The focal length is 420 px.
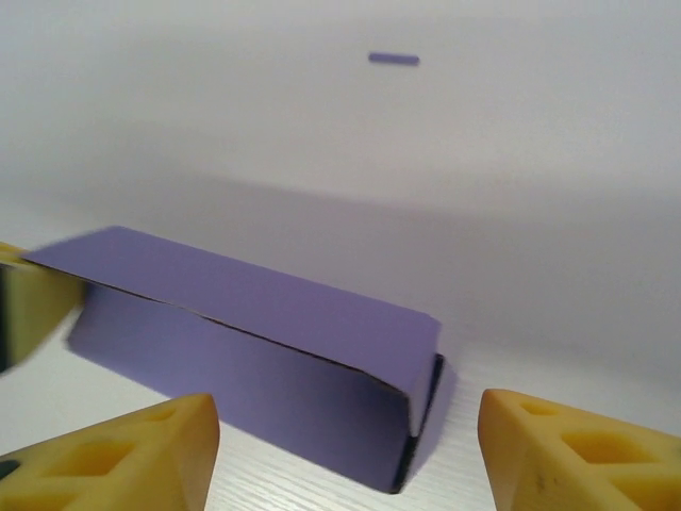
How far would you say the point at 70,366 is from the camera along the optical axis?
0.951ft

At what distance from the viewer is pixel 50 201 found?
343mm

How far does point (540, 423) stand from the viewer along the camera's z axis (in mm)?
74

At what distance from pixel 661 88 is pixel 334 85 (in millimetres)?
192

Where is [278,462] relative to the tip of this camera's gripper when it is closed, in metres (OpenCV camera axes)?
(-0.037, 0.080, 0.136)

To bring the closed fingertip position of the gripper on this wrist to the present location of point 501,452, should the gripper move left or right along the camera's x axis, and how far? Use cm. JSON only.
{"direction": "right", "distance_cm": 3.1}

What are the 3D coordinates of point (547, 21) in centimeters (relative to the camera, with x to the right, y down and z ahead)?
(12.6, -14.4, 25.4)

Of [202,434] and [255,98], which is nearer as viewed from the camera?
[202,434]

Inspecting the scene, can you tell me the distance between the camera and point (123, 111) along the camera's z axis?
34.6cm

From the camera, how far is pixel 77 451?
69mm

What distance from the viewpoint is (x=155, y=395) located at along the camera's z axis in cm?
26.4

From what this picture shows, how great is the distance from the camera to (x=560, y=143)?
0.760 ft

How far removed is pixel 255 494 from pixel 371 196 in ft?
0.60

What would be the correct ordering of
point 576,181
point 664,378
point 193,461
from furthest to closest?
point 576,181
point 664,378
point 193,461

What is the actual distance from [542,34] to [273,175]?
190mm

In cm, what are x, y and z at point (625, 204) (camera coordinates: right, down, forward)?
(14.6, -2.6, 21.3)

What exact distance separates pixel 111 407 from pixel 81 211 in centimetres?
15.7

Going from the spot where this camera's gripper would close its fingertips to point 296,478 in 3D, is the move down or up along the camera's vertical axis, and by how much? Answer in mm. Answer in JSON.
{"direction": "down", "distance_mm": 86}

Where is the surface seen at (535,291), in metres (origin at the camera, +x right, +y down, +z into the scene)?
(0.100, 0.019, 0.215)

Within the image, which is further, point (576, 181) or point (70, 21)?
point (70, 21)

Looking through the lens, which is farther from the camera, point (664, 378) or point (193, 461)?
point (664, 378)

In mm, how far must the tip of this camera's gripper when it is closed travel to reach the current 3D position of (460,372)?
137

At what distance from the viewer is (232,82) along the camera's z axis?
1.041ft

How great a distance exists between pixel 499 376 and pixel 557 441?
15.0 centimetres

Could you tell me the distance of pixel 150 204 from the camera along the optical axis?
1.012 feet

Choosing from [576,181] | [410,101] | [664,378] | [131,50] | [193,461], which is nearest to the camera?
[193,461]

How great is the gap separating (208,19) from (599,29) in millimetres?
291
